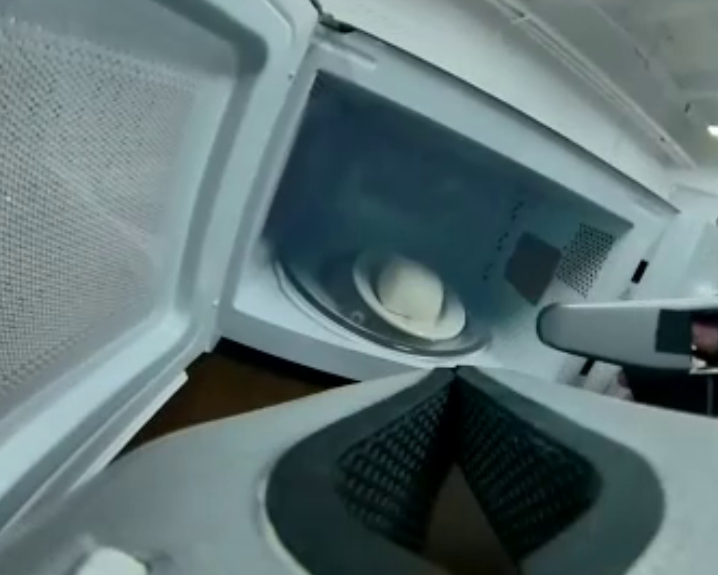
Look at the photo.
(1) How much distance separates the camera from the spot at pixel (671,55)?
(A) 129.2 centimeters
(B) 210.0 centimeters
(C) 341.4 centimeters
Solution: (B) 210.0 centimeters
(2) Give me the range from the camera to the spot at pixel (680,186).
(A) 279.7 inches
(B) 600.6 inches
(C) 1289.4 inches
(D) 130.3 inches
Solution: (D) 130.3 inches
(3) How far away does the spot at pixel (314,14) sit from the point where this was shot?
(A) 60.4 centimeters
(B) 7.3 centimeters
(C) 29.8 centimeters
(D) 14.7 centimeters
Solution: (D) 14.7 centimeters
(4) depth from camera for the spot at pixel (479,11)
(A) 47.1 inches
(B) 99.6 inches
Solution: (B) 99.6 inches
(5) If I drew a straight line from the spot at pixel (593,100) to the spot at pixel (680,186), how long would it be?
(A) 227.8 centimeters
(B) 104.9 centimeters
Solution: (A) 227.8 centimeters
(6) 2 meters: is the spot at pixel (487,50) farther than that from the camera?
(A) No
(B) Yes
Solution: (B) Yes
